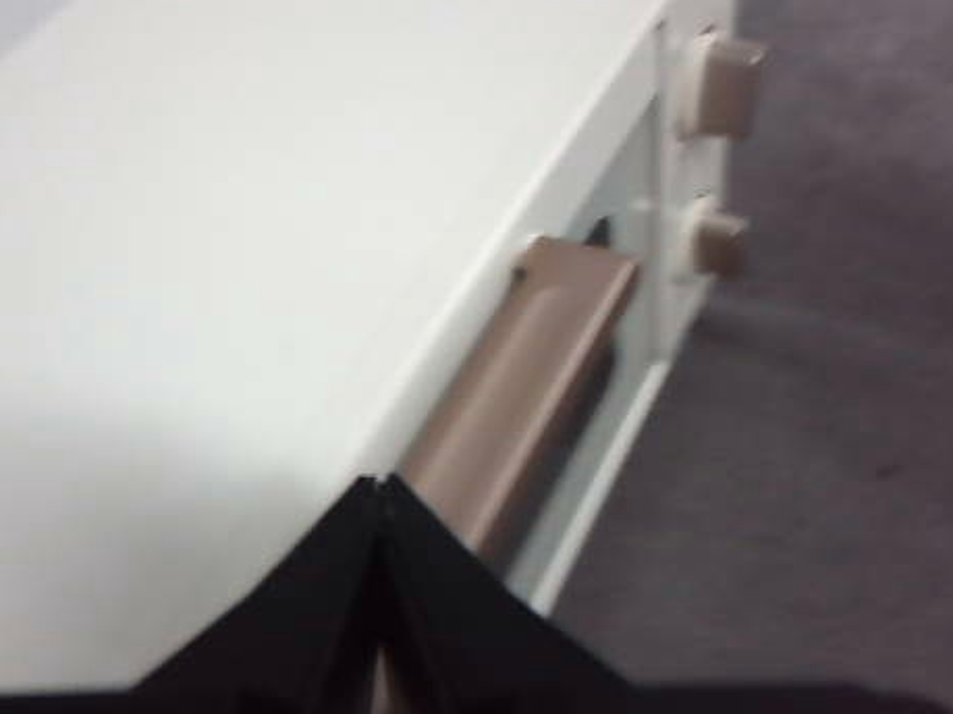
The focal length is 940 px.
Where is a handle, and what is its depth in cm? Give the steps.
Location: (478, 455)
Edge pixels: (467, 358), (574, 417)
Size in the image = sqrt((574 - 467)^2 + (417 - 358)^2) = 122 px
True size ≈ 2.8 cm
Distance from the camera = focal length * true size / size in the image = 940 * 2.8 / 122 = 21.6 cm
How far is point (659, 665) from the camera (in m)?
0.350
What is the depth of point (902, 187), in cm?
47.4
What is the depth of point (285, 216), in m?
0.248
